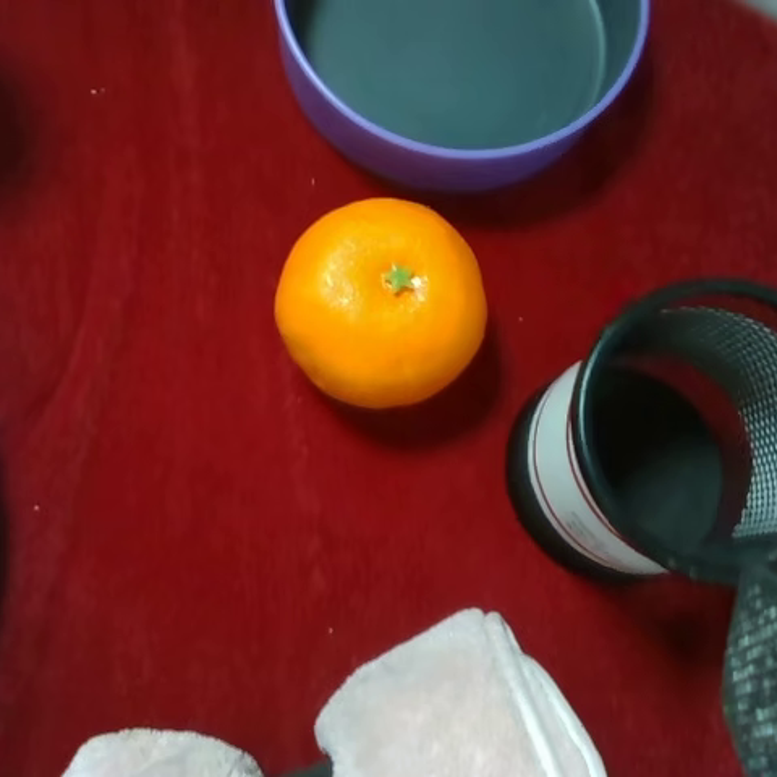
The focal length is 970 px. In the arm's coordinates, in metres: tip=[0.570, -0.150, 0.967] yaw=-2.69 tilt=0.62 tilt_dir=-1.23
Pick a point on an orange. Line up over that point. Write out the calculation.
Orange: at (379, 306)
Spot straight below the gripper: (282, 629)
Gap right in the image ≈ 0.030 m
Gap up in the image ≈ 0.105 m
Image right, in the arm's axes = (cos(yaw), sin(yaw)) = (cos(-2.69), sin(-2.69)) = (-0.900, -0.436)
Image up, in the arm's axes = (-sin(yaw), cos(yaw)) = (0.436, -0.900)
Move = gap right * image right + gap up * image up = 0.030 * (-0.900, -0.436) + 0.105 * (0.436, -0.900) = (0.019, -0.108) m
Goal = tip + move = (0.570, -0.150) + (0.019, -0.108) = (0.589, -0.258) m
Length of the move = sqrt(0.019^2 + (-0.108)^2) = 0.110 m
Already lined up (within 0.02 m)? 0.110 >= 0.02, so no
